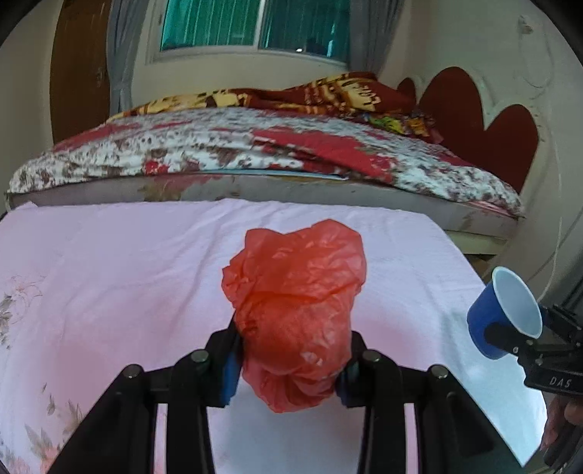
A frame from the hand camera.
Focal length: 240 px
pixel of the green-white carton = No green-white carton visible
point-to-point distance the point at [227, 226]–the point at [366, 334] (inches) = 9.8
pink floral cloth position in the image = [119, 265]
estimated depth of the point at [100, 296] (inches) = 8.1
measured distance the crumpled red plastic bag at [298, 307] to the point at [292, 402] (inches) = 1.7
